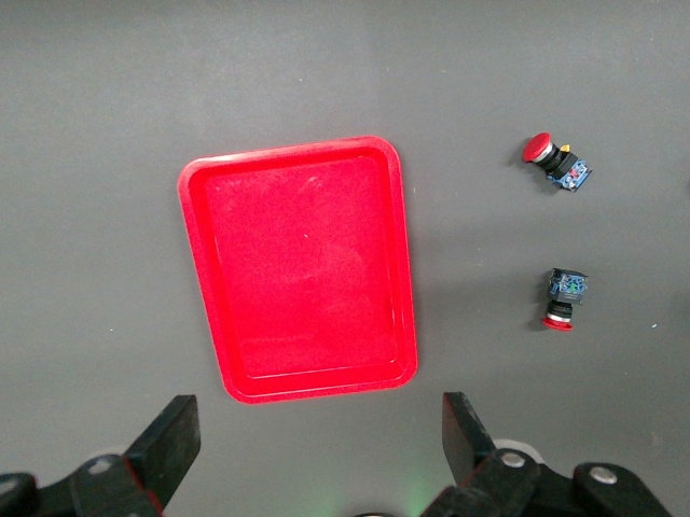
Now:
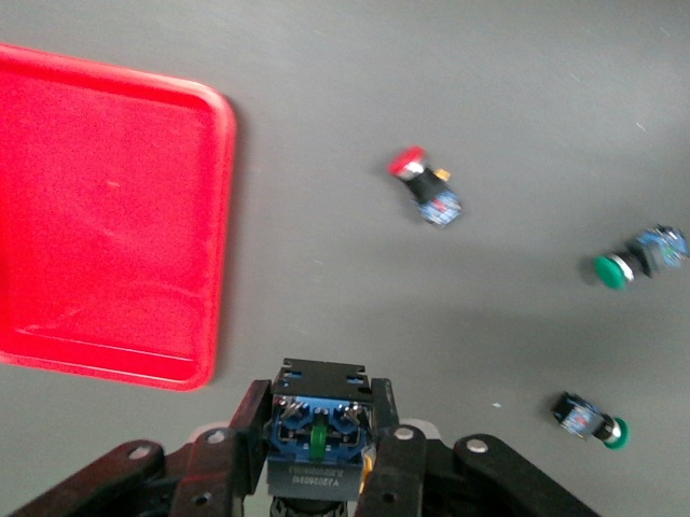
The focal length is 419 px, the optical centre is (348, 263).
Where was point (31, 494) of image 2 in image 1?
[281, 514]
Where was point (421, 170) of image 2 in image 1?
[550, 150]
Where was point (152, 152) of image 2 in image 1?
[334, 201]
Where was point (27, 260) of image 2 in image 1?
[249, 317]
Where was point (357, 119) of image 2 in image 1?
[487, 127]
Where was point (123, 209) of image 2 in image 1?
[318, 253]
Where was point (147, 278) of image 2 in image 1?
[346, 303]
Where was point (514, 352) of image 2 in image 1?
[659, 275]
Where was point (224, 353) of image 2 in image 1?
[419, 347]
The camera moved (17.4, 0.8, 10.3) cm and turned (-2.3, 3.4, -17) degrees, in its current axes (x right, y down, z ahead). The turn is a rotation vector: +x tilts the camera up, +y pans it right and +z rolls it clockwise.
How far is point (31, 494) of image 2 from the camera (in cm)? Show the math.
In image 1: (281, 514)
Lens distortion: small
With the camera's turn undone = (281, 514) rotated by (2.3, -3.4, 17) degrees = (189, 462)
Disparity in x = 189 - 31 = 158 px
Pixels from centre = 189 - 348 = -159 px
Depth = (focal length * move right - pixels from centre * move ahead) / disparity = (419 * 17.4 - (-159) * 10.3) / 158 = (7290.6 - (-1637.7)) / 158 = 8928.3 / 158 = 56.5 cm
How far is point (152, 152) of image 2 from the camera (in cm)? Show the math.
In image 1: (334, 201)
Lens distortion: small
With the camera's turn undone = (334, 201) rotated by (2.3, -3.4, 17) degrees = (331, 179)
Disparity in x = 331 - 152 = 179 px
Pixels from centre = 331 - 348 = -17 px
Depth = (focal length * move right - pixels from centre * move ahead) / disparity = (419 * 17.4 - (-17) * 10.3) / 179 = (7290.6 - (-175.1)) / 179 = 7465.7 / 179 = 41.7 cm
